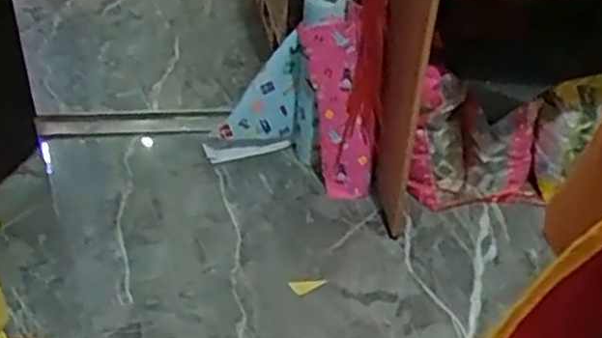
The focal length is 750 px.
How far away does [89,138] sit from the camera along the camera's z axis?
2.176 m

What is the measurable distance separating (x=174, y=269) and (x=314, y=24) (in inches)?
27.10

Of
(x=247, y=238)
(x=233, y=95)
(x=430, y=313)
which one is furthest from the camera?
(x=233, y=95)

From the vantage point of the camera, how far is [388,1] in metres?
1.789

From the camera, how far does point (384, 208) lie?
1.976 meters

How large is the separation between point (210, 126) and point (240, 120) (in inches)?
8.29

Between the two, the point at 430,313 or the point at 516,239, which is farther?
the point at 516,239

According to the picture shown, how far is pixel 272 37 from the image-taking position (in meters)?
2.620

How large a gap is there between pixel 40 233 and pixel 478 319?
41.81 inches

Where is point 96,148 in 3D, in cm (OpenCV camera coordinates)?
(-59.4, -6.0, 214.7)

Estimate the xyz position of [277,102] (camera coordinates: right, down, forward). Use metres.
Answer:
(-0.064, -0.183, 2.067)

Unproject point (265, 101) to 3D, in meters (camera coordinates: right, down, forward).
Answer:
(-0.099, -0.186, 2.067)

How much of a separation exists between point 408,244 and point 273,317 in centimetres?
41.7

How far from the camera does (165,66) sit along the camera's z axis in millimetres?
2487

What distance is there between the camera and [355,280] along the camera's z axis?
1.800m

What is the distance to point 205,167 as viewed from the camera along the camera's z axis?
2088 mm

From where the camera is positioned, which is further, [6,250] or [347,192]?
[347,192]

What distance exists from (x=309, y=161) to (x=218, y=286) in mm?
524

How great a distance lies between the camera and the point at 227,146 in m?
2.128

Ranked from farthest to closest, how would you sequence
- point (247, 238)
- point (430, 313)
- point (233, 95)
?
point (233, 95) > point (247, 238) > point (430, 313)

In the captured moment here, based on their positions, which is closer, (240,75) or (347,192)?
(347,192)

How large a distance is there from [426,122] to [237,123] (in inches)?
20.85

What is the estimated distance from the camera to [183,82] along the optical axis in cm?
239.2
